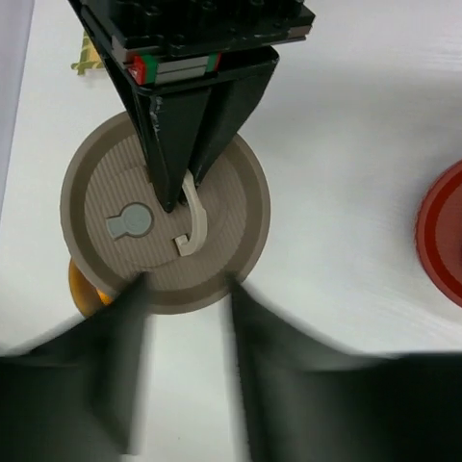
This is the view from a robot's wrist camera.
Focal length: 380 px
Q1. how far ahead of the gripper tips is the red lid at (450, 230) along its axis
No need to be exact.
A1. 0.08 m

